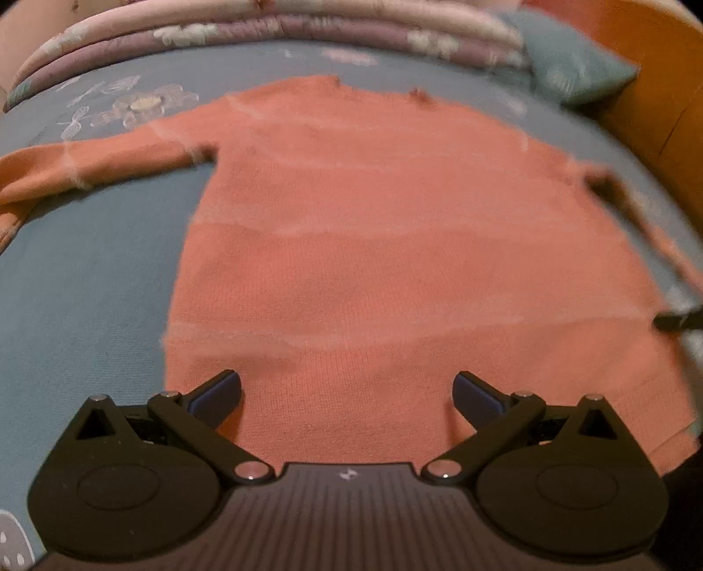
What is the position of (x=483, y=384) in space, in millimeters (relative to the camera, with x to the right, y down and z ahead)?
(54, 35, 120)

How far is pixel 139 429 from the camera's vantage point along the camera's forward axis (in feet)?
0.26

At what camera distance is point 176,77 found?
437 millimetres

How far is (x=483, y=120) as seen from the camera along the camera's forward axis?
43.0 cm

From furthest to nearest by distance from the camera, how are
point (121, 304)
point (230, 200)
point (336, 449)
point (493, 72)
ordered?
1. point (493, 72)
2. point (230, 200)
3. point (121, 304)
4. point (336, 449)

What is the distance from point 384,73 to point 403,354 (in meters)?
0.60

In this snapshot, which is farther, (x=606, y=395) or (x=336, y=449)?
(x=606, y=395)

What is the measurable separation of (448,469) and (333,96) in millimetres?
447

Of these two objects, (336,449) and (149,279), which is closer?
(336,449)

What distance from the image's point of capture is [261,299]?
173mm

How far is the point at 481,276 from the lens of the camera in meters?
0.21

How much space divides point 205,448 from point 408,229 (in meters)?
0.20

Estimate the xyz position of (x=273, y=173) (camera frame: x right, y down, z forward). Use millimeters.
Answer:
(-57, -94, 234)

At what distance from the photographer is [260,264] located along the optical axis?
0.613 ft

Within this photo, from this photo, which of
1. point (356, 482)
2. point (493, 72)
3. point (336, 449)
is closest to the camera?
point (356, 482)

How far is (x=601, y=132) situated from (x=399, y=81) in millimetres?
754

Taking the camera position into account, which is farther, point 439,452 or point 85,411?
point 439,452

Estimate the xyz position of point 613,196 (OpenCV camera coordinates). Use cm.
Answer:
(40.2, -15.3, 35.7)

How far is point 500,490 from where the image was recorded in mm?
51

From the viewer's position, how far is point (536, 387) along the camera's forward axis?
0.548 feet

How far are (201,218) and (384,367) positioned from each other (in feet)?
0.46

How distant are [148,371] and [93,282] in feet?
0.28

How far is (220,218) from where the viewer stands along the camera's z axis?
191mm
